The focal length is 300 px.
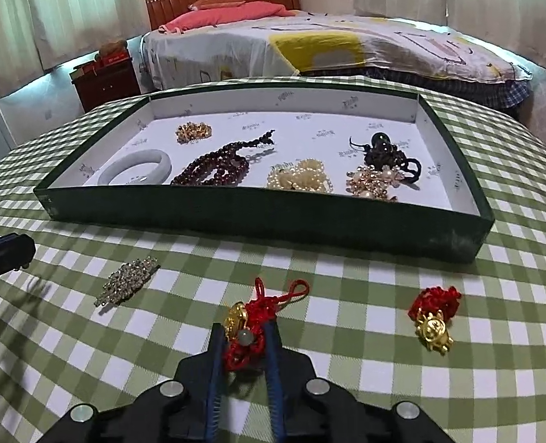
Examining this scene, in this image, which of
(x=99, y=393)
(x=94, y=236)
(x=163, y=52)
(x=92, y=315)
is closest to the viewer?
(x=99, y=393)

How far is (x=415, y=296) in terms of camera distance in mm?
136

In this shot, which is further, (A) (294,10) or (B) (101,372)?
(A) (294,10)

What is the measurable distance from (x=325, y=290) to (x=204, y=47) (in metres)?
0.869

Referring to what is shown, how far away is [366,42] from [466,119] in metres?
0.368

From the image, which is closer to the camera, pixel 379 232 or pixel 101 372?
pixel 101 372

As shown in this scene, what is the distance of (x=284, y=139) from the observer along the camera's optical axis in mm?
268

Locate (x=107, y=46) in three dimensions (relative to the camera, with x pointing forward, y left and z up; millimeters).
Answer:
(1659, 1163, 1359)

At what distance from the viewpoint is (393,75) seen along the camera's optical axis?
2.061 feet

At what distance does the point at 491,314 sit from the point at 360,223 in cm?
9.1

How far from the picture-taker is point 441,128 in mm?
213

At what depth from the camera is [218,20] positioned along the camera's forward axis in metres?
1.694

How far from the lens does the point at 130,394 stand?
10.4 cm

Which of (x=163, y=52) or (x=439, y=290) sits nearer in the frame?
(x=439, y=290)

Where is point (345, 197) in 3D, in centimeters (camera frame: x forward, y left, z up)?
(13.8, -3.5, 1.2)

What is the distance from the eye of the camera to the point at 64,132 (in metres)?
0.436

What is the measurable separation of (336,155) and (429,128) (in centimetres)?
10.3

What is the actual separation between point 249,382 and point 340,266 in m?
0.077

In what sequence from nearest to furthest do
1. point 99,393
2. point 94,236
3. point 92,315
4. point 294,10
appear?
point 99,393, point 92,315, point 94,236, point 294,10

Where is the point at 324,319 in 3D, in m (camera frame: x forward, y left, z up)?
(0.131, -0.025, -0.045)

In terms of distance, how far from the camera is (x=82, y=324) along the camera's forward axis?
0.434 ft

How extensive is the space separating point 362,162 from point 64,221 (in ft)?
0.841

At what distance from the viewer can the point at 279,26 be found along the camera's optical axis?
2.315ft
